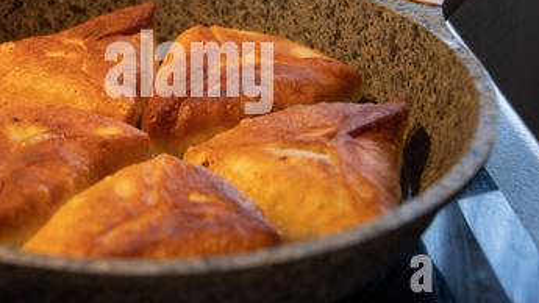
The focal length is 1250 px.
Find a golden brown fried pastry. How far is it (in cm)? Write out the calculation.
Position in the image: (155, 217)
Opposite edges: (27, 242), (258, 211)
Span in pixels = √((258 - 27)² + (242 - 211)²) = 233 px
Actual span ≈ 9.3 cm
Depth = focal length · actual span / span in pixels = 1250 · 9.3 / 233 = 49.9 cm
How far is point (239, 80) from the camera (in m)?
0.62
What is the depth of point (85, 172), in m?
0.55
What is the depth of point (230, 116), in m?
0.60
